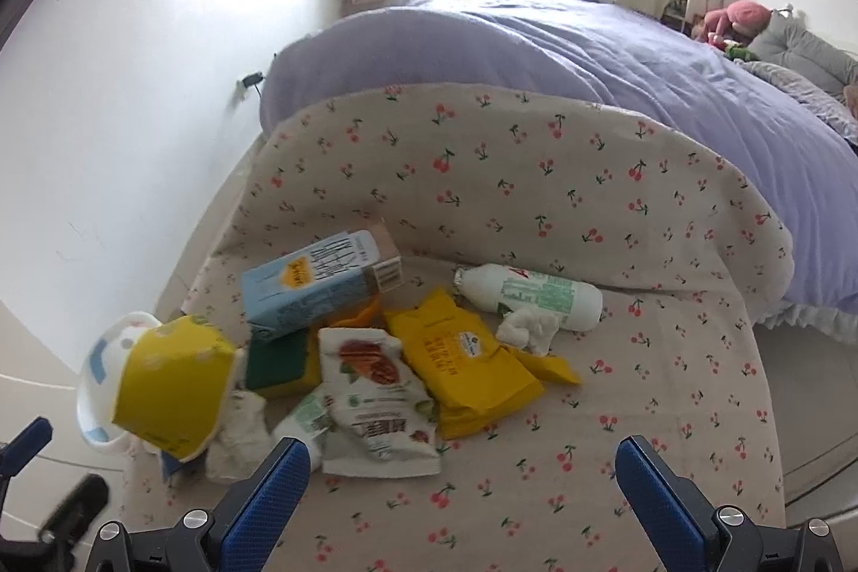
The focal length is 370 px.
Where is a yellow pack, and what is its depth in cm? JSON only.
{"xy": [462, 370], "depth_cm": 25.3}
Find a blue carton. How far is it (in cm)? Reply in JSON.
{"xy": [308, 287], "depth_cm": 23.0}
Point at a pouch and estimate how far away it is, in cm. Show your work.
Position in the image: (373, 393)
Edges: (329, 404), (432, 400)
Apparent size = √((432 - 329)² + (404 - 400)²) = 103 px
Actual size ≈ 6.5 cm
Distance from the camera = focal length · actual size / apparent size = 370 · 6.5 / 103 = 23.3 cm
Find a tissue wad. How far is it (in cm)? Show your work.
Position in the image: (528, 331)
Edges: (503, 319), (553, 337)
Apparent size = √((553 - 503)² + (337 - 319)²) = 53 px
Actual size ≈ 3.9 cm
Distance from the camera = focal length · actual size / apparent size = 370 · 3.9 / 53 = 27.2 cm
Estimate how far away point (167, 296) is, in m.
0.68
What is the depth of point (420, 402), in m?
0.23
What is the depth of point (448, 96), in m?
0.22
